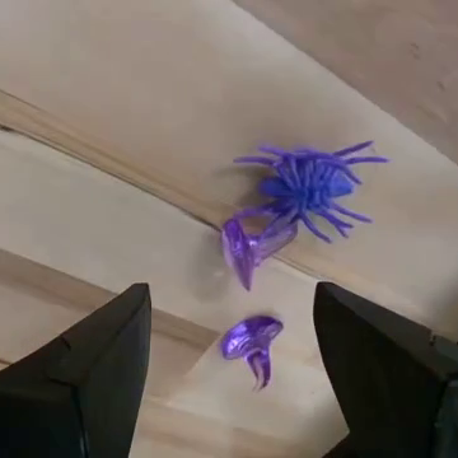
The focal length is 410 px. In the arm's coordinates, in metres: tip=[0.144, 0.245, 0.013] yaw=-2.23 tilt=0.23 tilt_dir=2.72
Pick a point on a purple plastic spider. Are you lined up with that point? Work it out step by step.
Purple plastic spider: pixel (307, 185)
Spot straight below the gripper: (231, 253)
Offset right in the picture ≈ 0.020 m
Offset up in the picture ≈ 0.023 m
Picture right, in the arm's axes = (cos(yaw), sin(yaw)) = (cos(-2.23), sin(-2.23)) = (-0.612, -0.790)
Picture up, in the arm's axes = (-sin(yaw), cos(yaw)) = (0.790, -0.612)
Move = offset right × picture right + offset up × picture up = 0.020 × (-0.612, -0.790) + 0.023 × (0.790, -0.612) = (0.006, -0.030) m
New position = tip + move = (0.144, 0.245) + (0.006, -0.030) = (0.150, 0.215) m
Distance to move = √(0.006² + (-0.030)²) = 0.031 m
Lined up (within 0.02 m)? 0.031 ≥ 0.02, so no
